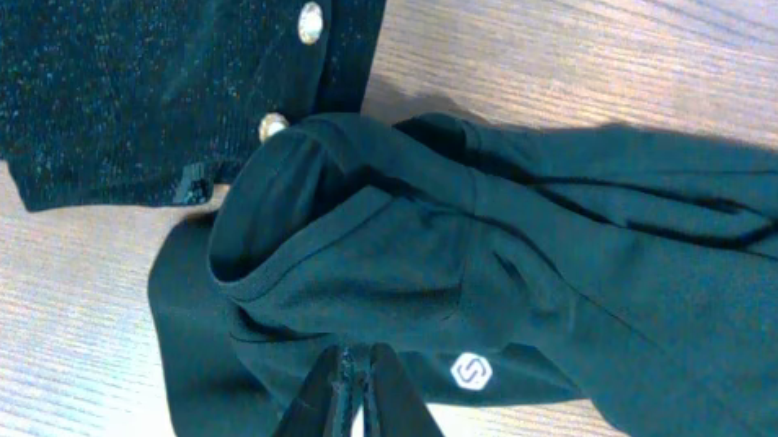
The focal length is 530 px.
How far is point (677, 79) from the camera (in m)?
0.384
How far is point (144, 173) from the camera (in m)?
0.289
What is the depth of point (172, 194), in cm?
30.4
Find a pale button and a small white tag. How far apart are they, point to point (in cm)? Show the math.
Pale button: at (309, 25), depth ≈ 30.2 cm
Small white tag: at (472, 370), depth ≈ 32.4 cm
Gap in the image plane ≈ 22.7 cm
Depth gap = 32.4 - 30.2 = 2.2 cm
Straight-line distance = sqrt(gap in the image plane^2 + depth gap^2) = sqrt(22.7^2 + 2.2^2) = 22.8 cm
